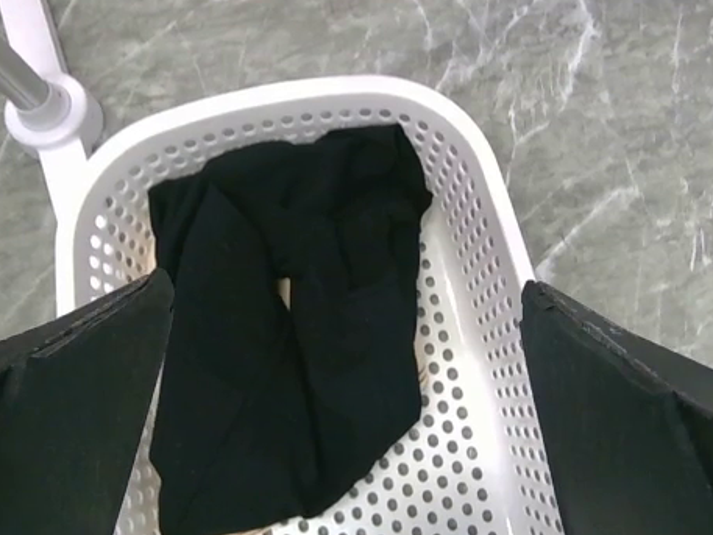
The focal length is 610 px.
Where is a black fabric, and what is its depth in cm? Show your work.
Location: (283, 403)
Opposite edges: (289, 144), (292, 516)
Apparent span = sqrt((292 - 289)**2 + (516 - 144)**2) = 372 px
Physical span ~ 21.1 cm
Distance from the camera = focal length * physical span / apparent span = 610 * 21.1 / 372 = 34.6 cm
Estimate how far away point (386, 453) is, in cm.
36.6
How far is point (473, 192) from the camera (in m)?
0.351
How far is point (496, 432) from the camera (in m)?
0.365
